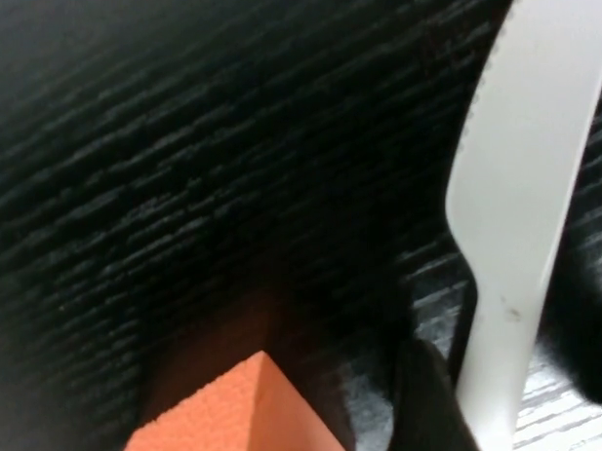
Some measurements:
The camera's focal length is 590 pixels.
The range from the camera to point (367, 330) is 116 mm.
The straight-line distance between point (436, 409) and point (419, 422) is 4 mm.
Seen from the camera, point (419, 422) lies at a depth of 81 mm.
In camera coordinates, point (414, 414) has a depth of 83 mm.
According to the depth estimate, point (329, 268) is 113 mm from the camera.
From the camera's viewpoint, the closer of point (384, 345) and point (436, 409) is point (436, 409).
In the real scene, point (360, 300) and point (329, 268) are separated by 9 mm, point to point.
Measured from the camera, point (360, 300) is 114 mm away.
